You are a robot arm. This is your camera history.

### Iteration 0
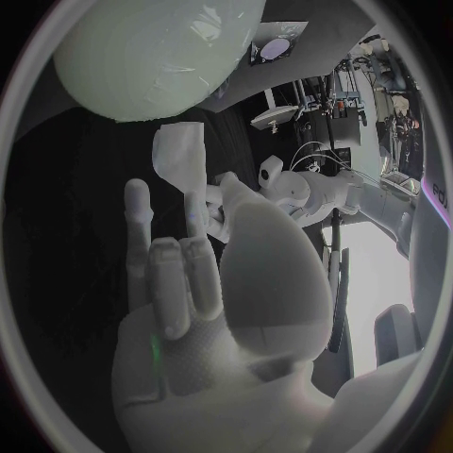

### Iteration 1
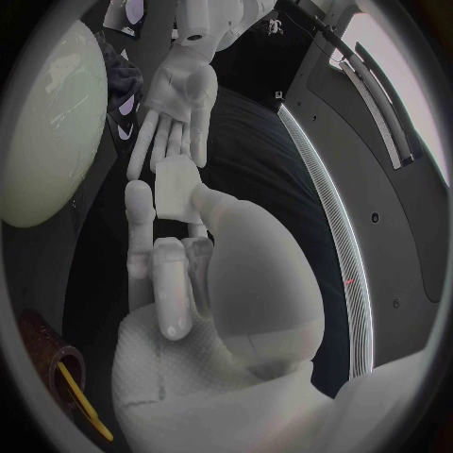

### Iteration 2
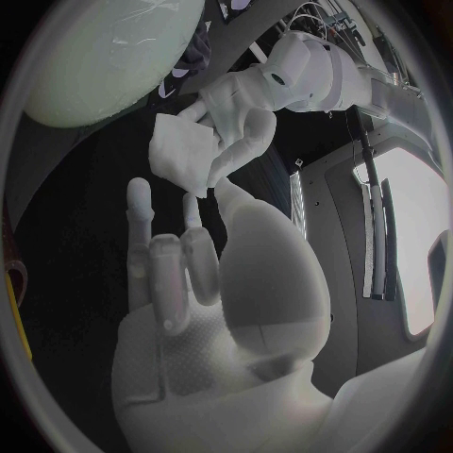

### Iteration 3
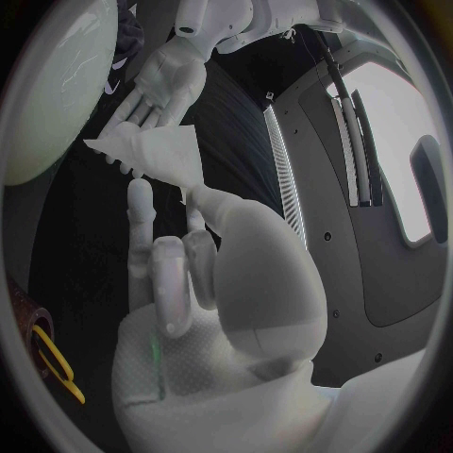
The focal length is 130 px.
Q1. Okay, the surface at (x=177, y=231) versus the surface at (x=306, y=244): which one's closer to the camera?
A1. The surface at (x=177, y=231)

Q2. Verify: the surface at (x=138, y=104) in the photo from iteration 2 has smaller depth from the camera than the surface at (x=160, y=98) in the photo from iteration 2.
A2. Yes

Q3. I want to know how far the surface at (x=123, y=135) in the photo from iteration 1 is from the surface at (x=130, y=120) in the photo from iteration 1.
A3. Approx. 4.2 cm

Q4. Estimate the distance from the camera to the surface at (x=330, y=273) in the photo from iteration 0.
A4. Approx. 42.6 cm

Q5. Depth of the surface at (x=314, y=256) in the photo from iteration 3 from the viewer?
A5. Approx. 101.1 cm

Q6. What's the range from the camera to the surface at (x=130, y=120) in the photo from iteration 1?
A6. Approx. 25.9 cm

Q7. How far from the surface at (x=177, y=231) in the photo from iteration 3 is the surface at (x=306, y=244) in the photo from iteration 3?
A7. Approx. 120.9 cm

